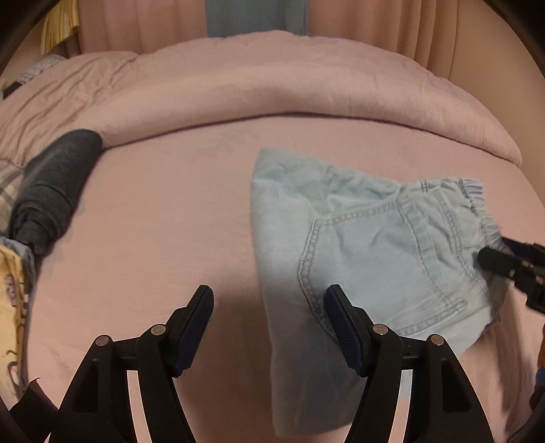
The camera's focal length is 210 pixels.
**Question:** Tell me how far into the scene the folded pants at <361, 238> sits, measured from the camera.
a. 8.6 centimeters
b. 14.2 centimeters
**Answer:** b. 14.2 centimeters

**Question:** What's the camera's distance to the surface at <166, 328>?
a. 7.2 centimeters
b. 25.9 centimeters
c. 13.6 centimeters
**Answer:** a. 7.2 centimeters

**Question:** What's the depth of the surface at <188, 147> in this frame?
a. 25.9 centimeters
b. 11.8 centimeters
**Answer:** a. 25.9 centimeters

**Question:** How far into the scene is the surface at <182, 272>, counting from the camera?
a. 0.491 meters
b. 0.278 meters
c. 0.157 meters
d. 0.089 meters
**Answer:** c. 0.157 meters

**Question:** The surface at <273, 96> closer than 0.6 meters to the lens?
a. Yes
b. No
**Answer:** a. Yes

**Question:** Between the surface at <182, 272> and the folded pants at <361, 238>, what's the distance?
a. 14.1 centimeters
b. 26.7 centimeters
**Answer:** a. 14.1 centimeters

